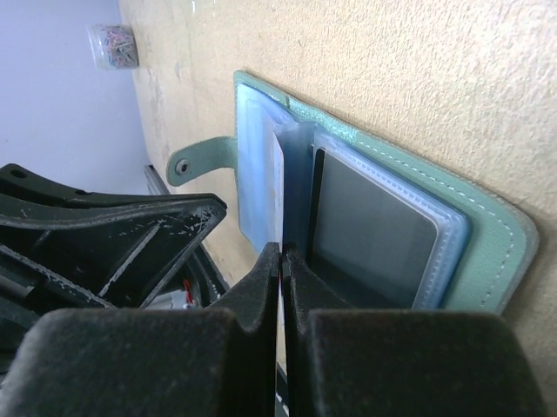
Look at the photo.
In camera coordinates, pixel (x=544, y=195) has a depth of 67 millimeters.
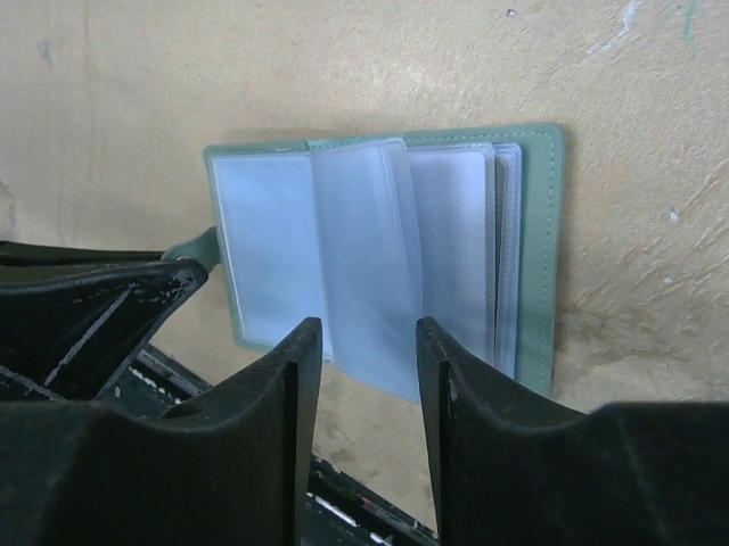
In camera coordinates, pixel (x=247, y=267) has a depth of 209 millimeters.
